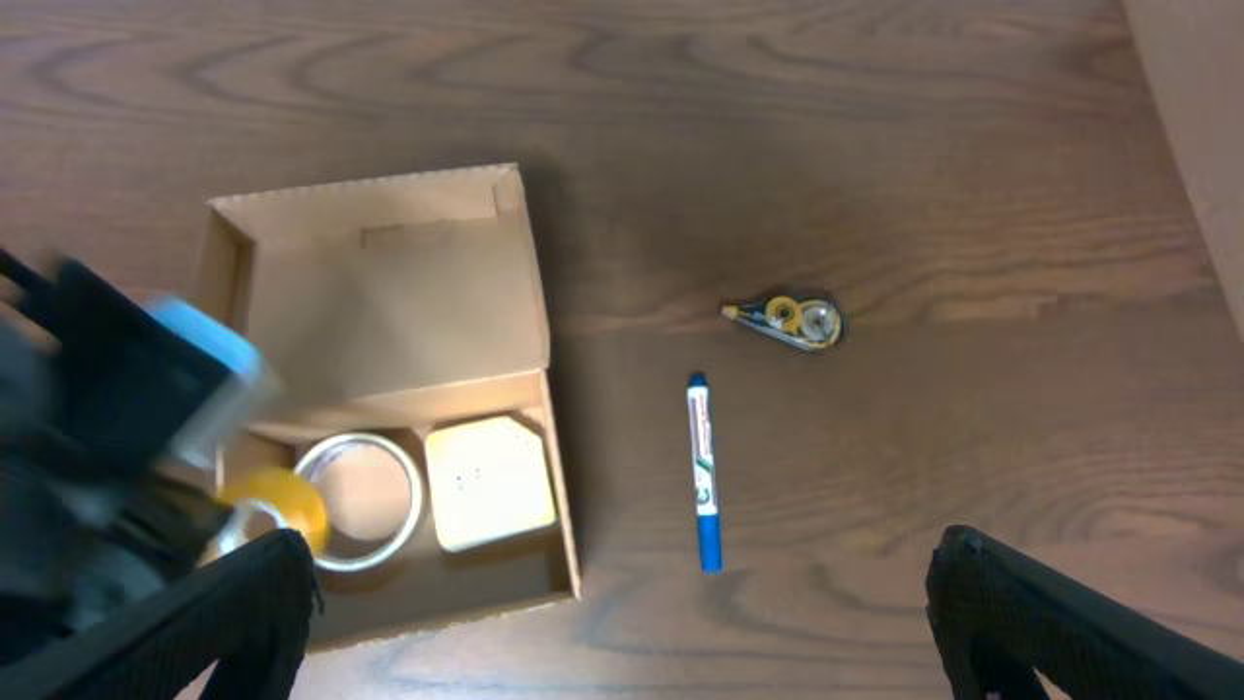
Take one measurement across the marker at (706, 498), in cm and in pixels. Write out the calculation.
Physical span ~ 14.5 cm
Edges: (696, 374), (712, 571)
Span in the image = sqrt((712 - 696)**2 + (571 - 374)**2) = 198 px
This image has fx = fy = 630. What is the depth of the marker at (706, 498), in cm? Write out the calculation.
Distance from the camera = focal length * physical span / span in the image = 630 * 14.5 / 198 = 46.1 cm
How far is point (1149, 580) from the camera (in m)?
0.472
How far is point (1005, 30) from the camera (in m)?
0.609
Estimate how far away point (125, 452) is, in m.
0.198
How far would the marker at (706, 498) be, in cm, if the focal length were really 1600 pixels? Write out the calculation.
Distance from the camera = focal length * physical span / span in the image = 1600 * 14.5 / 198 = 117.2 cm
